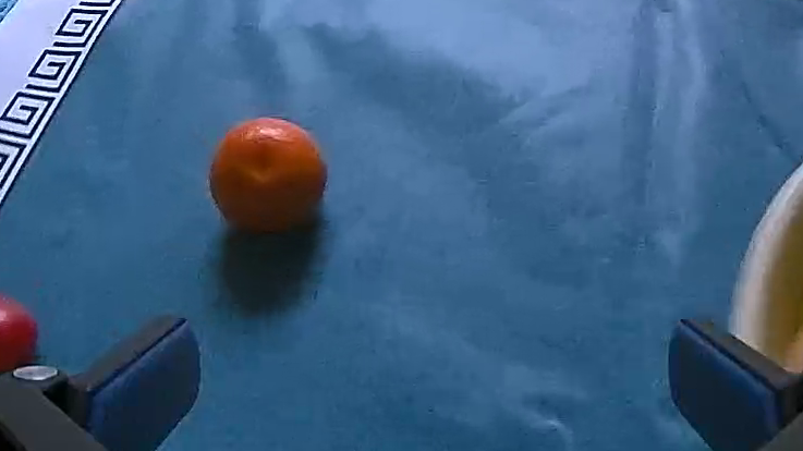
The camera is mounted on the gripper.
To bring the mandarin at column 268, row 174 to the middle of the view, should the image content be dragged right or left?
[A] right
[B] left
[A] right
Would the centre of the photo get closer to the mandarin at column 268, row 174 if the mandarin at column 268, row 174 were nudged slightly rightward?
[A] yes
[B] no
[A] yes
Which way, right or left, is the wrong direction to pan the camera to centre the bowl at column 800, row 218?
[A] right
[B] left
[B] left
